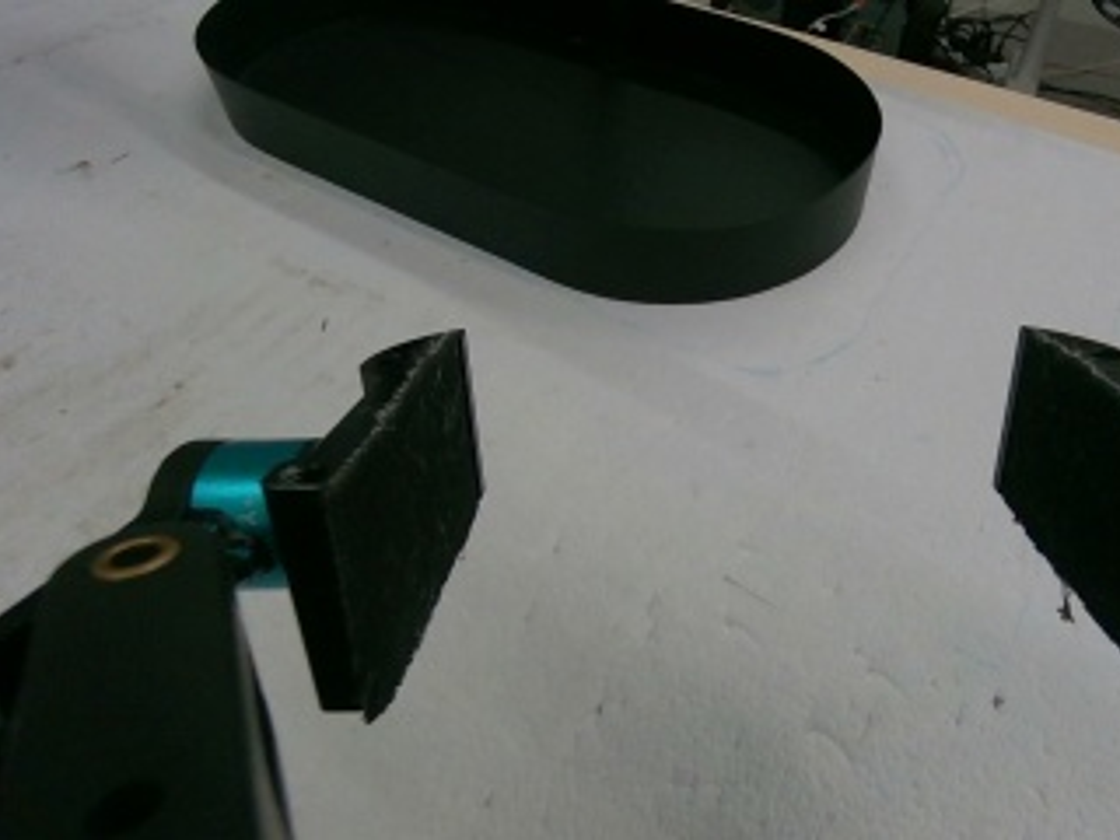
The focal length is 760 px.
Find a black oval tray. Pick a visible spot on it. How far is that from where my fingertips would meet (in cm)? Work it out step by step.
Where the fingertips would meet: pixel (737, 478), depth ≈ 11.2 cm
Black oval tray: pixel (631, 141), depth ≈ 31.2 cm
Forward = object depth - fingertip depth = 31.2 - 11.2 = 20.0 cm
Right of the fingertips ≈ -2.7 cm
Down from the fingertips ≈ -12.4 cm
Total distance = √(forward² + right² + down²) = √(20.0² + (-2.7)² + (-12.4)²) = 23.7 cm
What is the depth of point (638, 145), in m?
0.310
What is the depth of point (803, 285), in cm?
25.8
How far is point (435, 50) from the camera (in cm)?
36.1
